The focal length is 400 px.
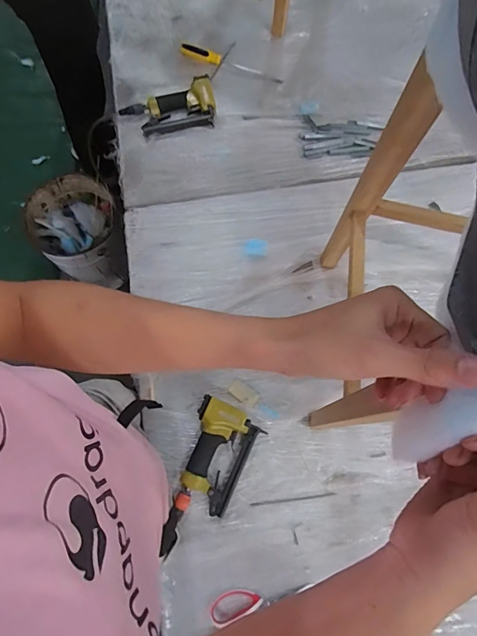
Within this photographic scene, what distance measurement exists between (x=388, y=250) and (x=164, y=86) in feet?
2.28

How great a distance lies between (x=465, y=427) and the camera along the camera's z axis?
0.24 m

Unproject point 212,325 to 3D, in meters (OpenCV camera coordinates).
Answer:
(-0.019, 0.006, 0.293)

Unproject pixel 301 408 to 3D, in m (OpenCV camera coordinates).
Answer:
(0.127, 0.183, 0.809)

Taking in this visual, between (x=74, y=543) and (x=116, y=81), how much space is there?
1.15 metres

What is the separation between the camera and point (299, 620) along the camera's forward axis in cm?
29.5

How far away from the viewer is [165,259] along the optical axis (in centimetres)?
91.8

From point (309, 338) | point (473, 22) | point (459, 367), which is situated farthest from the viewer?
point (473, 22)

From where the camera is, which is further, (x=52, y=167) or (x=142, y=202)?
(x=52, y=167)

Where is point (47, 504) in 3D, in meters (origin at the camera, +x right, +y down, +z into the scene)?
(-0.117, 0.114, 0.244)

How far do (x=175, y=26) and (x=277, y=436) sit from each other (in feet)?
3.67

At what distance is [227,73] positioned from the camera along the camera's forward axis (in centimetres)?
107.8

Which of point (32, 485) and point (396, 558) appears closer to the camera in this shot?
point (32, 485)

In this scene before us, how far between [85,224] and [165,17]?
2.125 feet

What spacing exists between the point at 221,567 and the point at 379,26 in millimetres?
1423

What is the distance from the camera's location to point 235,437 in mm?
783

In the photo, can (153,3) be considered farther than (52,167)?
No

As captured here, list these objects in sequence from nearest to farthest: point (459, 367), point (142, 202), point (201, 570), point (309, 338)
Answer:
point (459, 367), point (309, 338), point (201, 570), point (142, 202)

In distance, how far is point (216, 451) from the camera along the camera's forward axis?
2.539 ft

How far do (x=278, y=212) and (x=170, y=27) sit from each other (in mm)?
642

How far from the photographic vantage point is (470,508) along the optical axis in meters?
0.23

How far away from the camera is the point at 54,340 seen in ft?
1.03

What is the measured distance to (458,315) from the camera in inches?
10.42
